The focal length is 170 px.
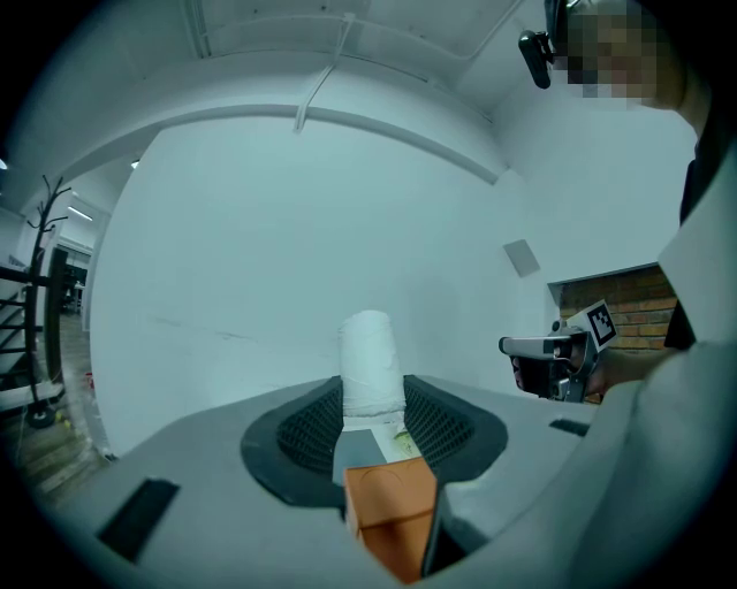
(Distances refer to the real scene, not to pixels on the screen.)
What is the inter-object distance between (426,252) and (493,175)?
2.881 feet

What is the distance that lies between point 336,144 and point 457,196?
690 millimetres

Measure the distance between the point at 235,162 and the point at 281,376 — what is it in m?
0.919

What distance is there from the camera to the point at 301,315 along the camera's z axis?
0.569m

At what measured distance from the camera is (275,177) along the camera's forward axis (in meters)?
0.591

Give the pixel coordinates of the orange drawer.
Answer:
(392, 519)

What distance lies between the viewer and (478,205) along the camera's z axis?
0.875 metres

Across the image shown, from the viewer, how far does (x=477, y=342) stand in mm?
746

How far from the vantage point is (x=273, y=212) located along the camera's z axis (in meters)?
0.579

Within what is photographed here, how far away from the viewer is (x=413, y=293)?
0.686 metres

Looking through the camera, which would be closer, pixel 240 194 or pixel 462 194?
pixel 240 194

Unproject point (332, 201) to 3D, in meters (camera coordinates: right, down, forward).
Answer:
(-0.149, -0.369, 0.642)

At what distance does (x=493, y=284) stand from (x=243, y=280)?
1.143 meters

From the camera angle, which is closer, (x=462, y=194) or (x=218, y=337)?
(x=218, y=337)

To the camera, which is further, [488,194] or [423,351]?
[488,194]

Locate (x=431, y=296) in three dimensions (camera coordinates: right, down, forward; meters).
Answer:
(0.259, 0.011, 0.706)

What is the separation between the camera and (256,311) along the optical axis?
0.531m

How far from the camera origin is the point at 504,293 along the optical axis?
33.08 inches
